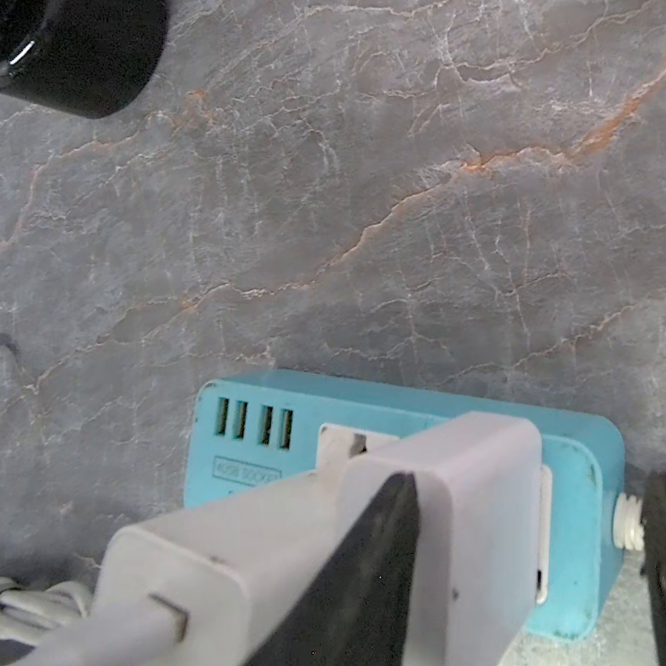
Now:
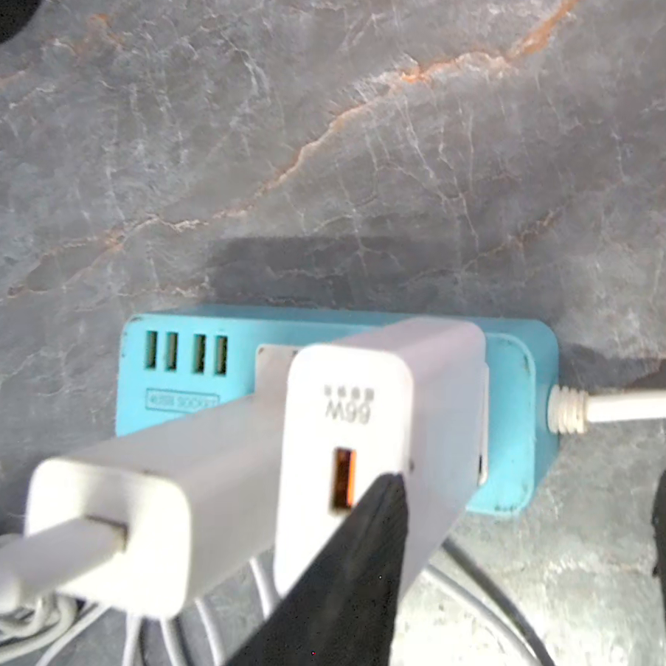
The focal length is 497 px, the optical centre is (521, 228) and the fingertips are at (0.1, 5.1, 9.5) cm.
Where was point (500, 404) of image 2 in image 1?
[562, 515]
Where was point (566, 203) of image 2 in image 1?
[623, 309]
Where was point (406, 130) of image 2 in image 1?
[464, 219]
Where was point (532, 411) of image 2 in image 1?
[597, 527]
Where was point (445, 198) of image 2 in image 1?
[499, 291]
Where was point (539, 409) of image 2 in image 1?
[604, 525]
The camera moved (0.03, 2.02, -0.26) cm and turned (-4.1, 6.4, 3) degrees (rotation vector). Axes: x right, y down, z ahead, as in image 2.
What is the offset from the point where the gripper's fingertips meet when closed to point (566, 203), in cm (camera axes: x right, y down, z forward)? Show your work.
In image 1: (623, 309)
Lens distortion: small, but non-square pixels can throw off triangulation
Depth ~ 17.3 cm
Right of the camera = (x - centre x) * depth / focal length = (566 - 521) * 17.3 / 497 = 1.6 cm
Down from the camera = (y - centre y) * depth / focal length = (203 - 228) * 17.3 / 497 = -0.9 cm
From the fingertips = (right, down, depth) - fingertips = (1.6, -0.9, 17.3) - (0.1, 5.1, 9.5) = (1.5, -6.0, 7.8) cm
Is that point where the fingertips would close? no
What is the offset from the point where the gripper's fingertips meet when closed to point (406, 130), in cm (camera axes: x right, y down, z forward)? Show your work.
In image 1: (464, 219)
Lens distortion: small, but non-square pixels can throw off triangulation
Depth ~ 19.1 cm
Right of the camera ~ -4.4 cm
Down from the camera ~ -3.5 cm
From the fingertips = (right, down, depth) - fingertips = (-4.4, -3.5, 19.1) - (0.1, 5.1, 9.5) = (-4.5, -8.6, 9.6) cm
Is that point where the fingertips would close? no
